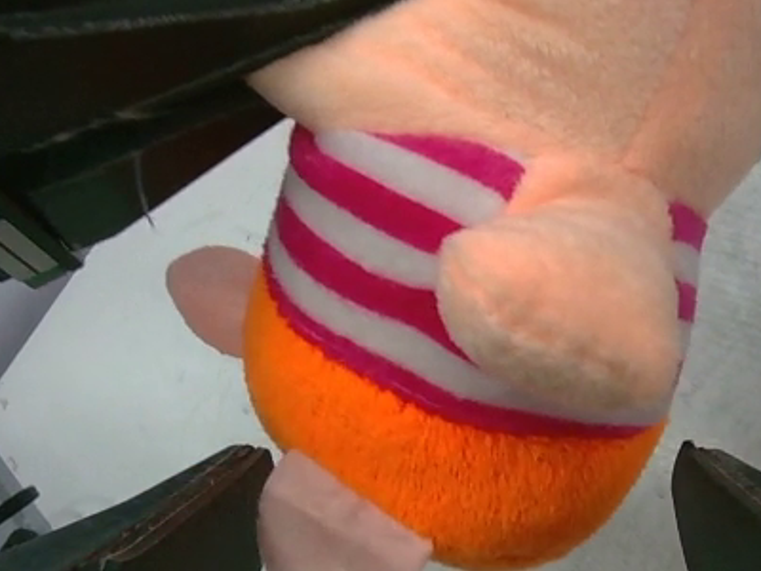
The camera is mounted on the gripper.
Tell me how far into the scene the toy at (459, 322) sits, measured from the camera. A rough figure will do.
=> Approximately 8 cm.
